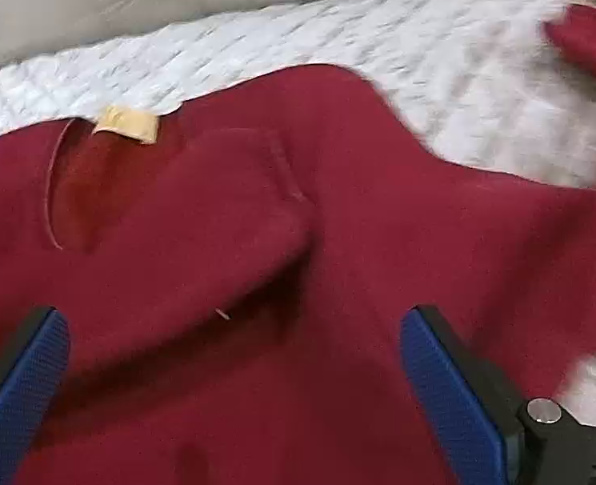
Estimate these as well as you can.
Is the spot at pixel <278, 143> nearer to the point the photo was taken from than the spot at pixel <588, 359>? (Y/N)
N
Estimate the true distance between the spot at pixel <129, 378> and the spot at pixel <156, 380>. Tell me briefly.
roughly 1.1 cm
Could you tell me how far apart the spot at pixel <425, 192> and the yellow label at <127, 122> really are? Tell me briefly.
~17.3 cm
